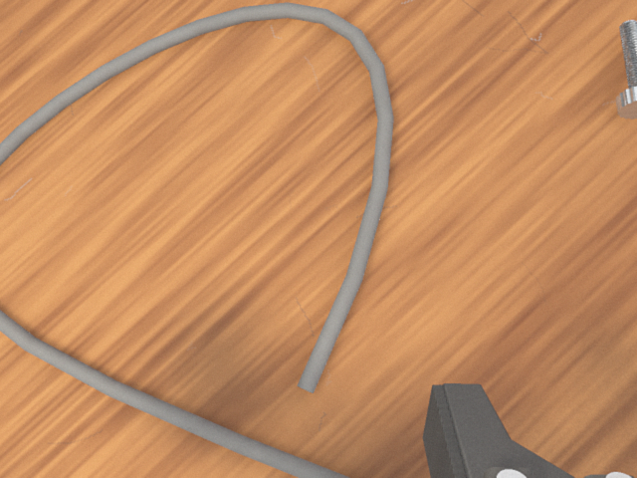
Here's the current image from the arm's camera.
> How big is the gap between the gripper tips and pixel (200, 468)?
4 in
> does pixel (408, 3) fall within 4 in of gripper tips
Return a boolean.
false
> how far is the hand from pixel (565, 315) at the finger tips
6 in
